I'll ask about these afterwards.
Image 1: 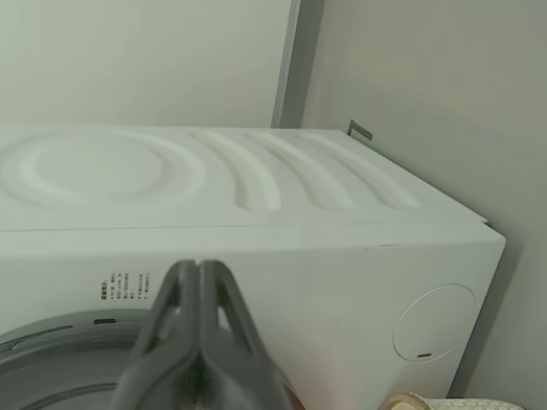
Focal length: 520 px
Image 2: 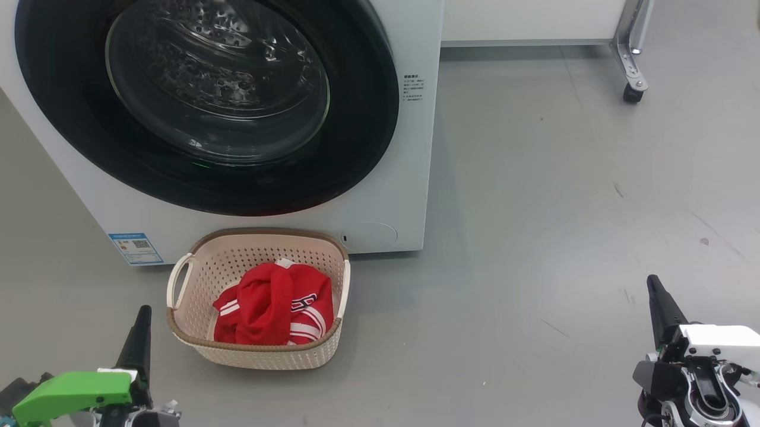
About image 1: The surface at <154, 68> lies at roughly 99.8 cm from the camera.
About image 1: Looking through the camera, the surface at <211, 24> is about 101.3 cm away.
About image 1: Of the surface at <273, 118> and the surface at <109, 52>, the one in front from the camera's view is the surface at <109, 52>.
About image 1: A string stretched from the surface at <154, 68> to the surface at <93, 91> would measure 12.5 cm.
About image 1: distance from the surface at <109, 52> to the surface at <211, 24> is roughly 20.2 cm
